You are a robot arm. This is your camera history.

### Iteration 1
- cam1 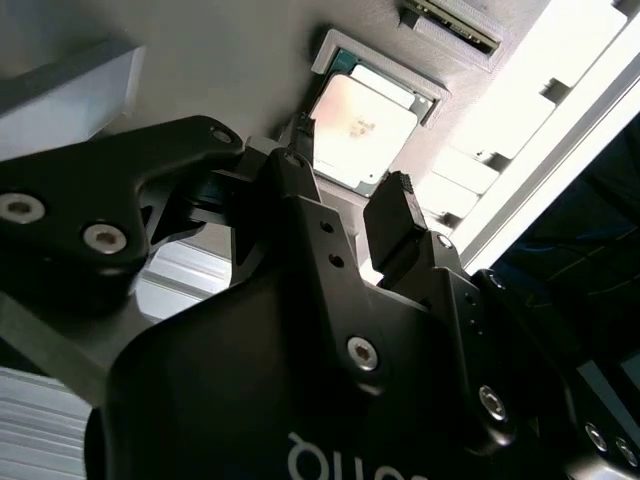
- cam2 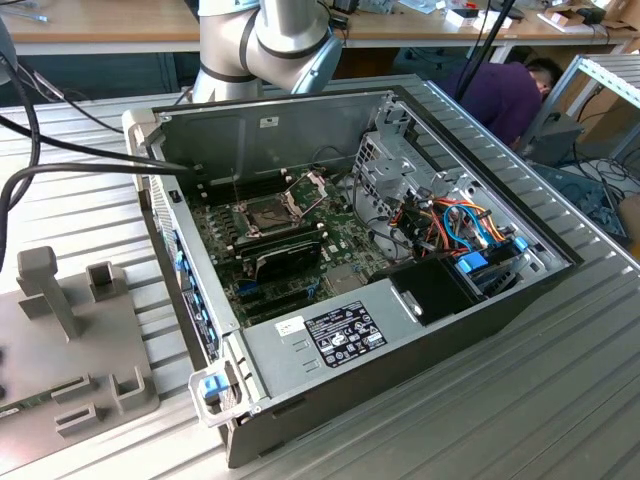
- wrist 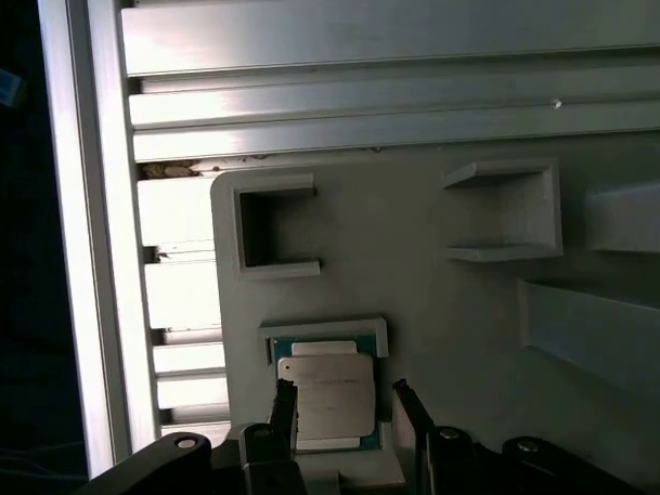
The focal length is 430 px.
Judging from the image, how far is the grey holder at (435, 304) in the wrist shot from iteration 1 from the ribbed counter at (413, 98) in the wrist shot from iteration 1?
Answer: 9.9 cm
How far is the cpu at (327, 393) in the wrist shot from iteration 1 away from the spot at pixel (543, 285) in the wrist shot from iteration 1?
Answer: 10.7 cm

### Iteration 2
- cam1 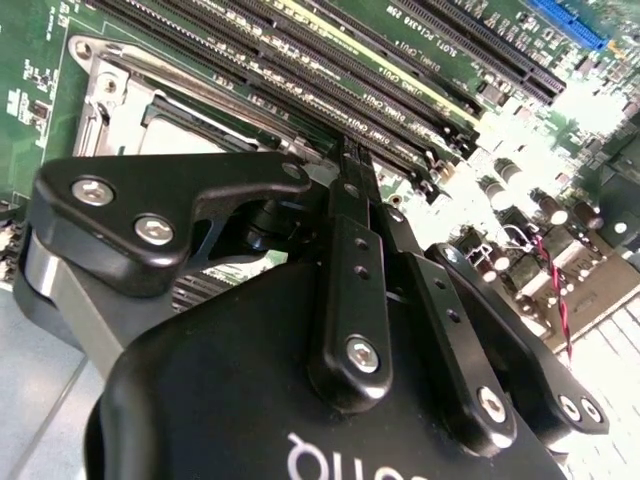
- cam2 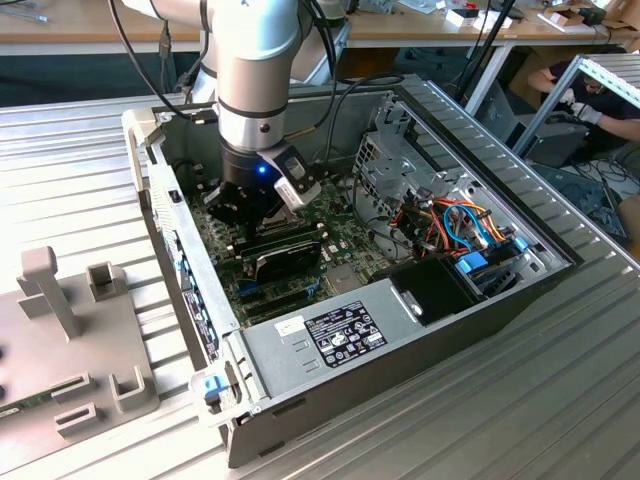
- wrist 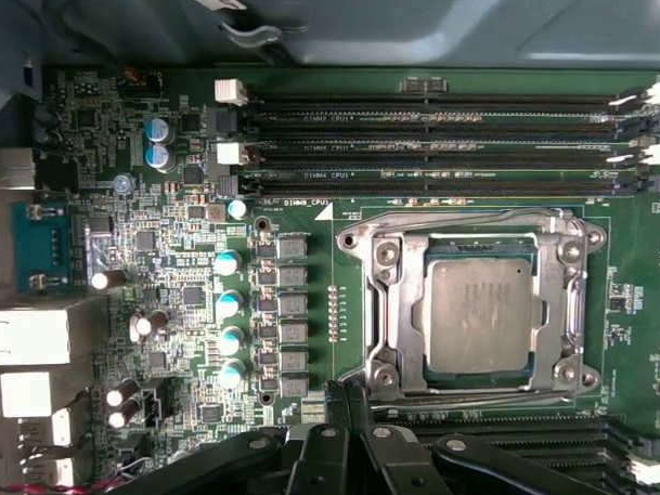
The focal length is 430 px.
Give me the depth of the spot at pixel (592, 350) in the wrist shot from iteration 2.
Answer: 17.1 cm
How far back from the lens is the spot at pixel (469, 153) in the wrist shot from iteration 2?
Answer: 16.1 cm
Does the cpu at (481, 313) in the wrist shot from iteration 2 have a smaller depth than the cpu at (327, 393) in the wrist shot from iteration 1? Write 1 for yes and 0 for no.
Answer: 1
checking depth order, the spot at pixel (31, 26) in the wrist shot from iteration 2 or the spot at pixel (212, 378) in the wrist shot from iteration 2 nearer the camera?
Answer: The spot at pixel (31, 26) in the wrist shot from iteration 2
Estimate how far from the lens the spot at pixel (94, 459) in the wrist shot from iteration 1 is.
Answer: 20.3 cm
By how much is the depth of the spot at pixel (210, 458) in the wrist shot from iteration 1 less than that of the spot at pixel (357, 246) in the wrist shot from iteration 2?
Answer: 5.7 cm
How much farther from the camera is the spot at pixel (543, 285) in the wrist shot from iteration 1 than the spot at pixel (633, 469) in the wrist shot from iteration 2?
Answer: 3.3 cm
